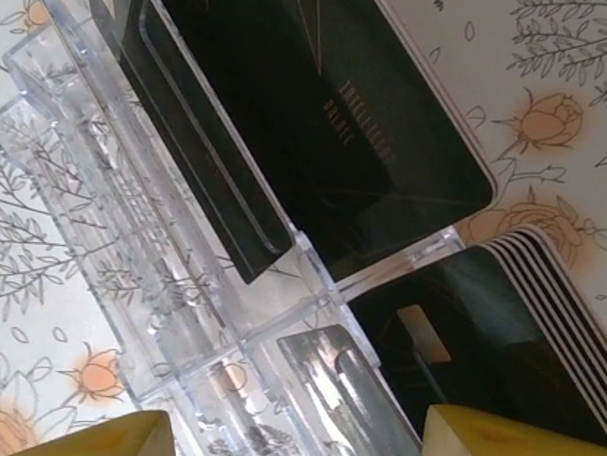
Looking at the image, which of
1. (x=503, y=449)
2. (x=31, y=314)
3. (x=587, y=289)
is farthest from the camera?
(x=31, y=314)

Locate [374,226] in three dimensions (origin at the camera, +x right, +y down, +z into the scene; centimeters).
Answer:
(1.2, 0.0, 9.8)

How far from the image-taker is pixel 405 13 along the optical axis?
0.628 feet

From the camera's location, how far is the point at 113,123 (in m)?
0.20

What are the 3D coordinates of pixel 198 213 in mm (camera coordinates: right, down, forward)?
(-36, -5, 198)

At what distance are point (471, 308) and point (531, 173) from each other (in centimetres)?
11.5

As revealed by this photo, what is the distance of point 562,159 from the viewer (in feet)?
0.60

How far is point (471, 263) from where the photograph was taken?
3.24 inches

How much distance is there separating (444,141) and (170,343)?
5.73 inches

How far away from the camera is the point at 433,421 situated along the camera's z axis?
8.9cm

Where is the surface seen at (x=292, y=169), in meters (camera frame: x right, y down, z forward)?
(-0.002, -0.011, 0.109)

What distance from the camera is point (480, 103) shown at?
18.8 cm

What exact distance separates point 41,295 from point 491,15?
184 millimetres

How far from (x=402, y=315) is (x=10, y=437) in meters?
0.17

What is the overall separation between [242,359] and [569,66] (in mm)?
144

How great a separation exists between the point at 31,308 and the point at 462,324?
0.558ft

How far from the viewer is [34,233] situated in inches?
8.09

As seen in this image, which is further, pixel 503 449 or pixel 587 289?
pixel 587 289

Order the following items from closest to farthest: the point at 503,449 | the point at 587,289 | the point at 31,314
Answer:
the point at 503,449 → the point at 587,289 → the point at 31,314

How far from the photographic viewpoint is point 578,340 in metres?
0.08

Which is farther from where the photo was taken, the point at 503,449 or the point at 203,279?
the point at 203,279

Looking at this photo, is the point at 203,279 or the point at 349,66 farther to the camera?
the point at 203,279

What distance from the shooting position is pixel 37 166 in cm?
20.6
